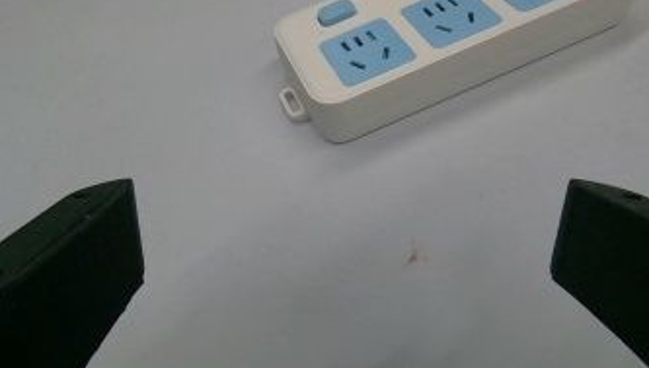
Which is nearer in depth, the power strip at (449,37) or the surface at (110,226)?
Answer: The surface at (110,226).
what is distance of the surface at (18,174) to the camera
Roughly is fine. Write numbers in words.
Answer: Two hundred thirty-one millimetres.
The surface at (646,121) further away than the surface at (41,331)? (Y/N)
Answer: Y.
